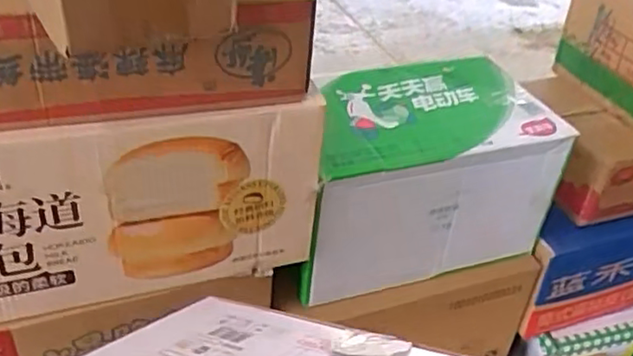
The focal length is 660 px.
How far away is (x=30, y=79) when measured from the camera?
0.530 metres

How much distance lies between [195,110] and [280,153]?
3.69 inches

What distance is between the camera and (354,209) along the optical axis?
74.1 cm

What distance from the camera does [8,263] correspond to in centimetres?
60.8

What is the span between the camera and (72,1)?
1.323 feet

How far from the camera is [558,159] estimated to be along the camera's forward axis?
2.745 feet

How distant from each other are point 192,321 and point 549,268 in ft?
1.993

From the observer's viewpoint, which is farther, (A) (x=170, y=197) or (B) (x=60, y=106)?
(A) (x=170, y=197)

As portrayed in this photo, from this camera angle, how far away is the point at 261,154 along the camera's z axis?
62.9cm

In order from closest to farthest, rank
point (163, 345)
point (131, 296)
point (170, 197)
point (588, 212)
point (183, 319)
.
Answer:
point (163, 345) < point (183, 319) < point (170, 197) < point (131, 296) < point (588, 212)

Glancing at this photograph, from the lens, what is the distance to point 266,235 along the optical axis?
69.7 cm

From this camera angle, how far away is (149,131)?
0.582m

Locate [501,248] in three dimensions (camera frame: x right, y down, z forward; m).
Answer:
(0.246, 0.094, 0.876)

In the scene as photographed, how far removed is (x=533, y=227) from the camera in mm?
877

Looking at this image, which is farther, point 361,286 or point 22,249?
point 361,286

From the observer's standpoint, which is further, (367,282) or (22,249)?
(367,282)

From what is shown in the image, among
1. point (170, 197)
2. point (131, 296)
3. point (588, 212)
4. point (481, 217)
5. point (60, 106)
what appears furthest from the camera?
point (588, 212)

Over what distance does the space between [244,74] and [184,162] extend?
0.100 meters

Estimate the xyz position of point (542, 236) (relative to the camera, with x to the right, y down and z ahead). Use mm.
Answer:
(325, 84, 946)

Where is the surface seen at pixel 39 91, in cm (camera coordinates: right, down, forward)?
(-22.6, -7.1, 53.7)

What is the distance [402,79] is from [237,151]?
343 mm

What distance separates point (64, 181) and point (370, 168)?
0.309 metres

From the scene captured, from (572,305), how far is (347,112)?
0.490 metres
